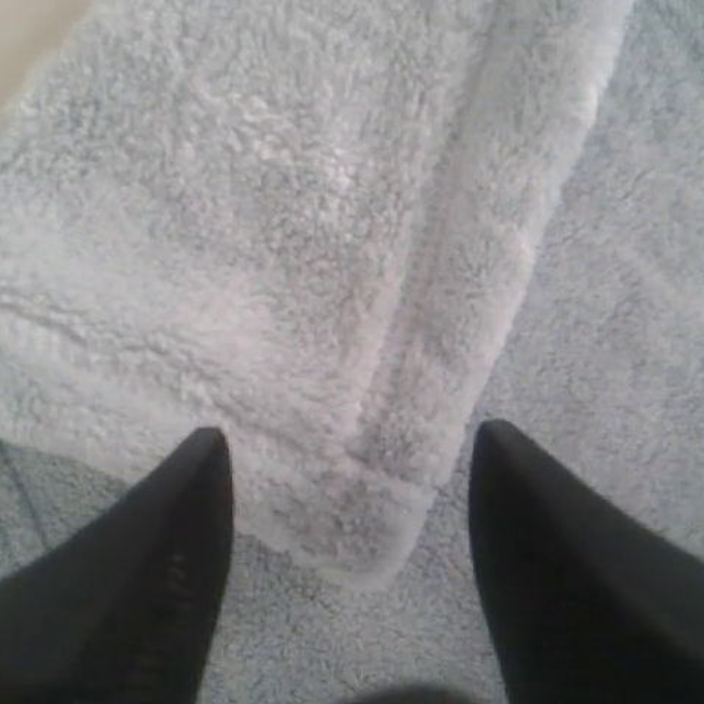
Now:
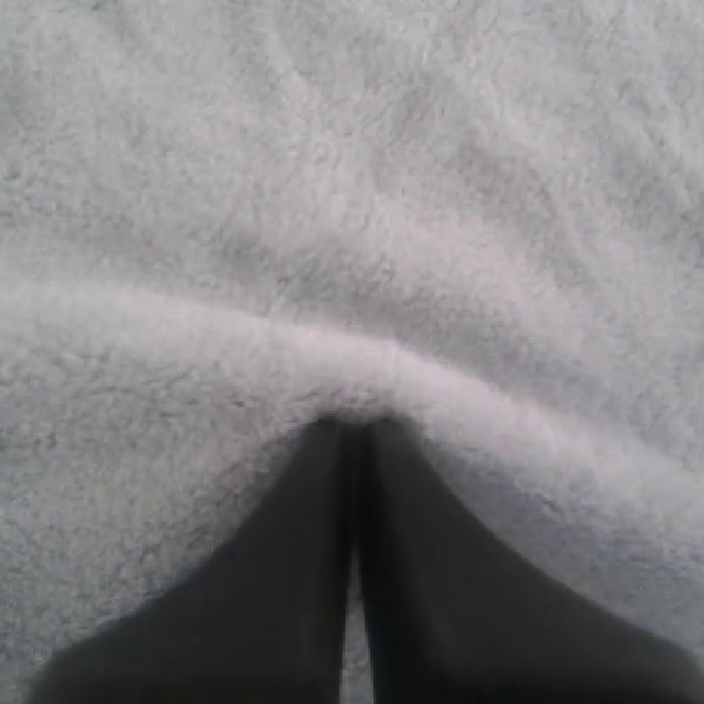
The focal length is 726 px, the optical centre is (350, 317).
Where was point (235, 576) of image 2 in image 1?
on the gripper
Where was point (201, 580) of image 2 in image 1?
on the gripper
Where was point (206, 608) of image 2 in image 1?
on the gripper
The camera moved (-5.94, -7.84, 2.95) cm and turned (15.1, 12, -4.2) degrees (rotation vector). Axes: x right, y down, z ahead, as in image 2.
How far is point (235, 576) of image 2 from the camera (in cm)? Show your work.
Match in image 1: it moves with the camera, so can't triangulate
Estimated depth: about 7.1 cm
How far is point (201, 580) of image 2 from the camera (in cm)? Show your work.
Match in image 1: it moves with the camera, so can't triangulate
Estimated depth: about 7.1 cm
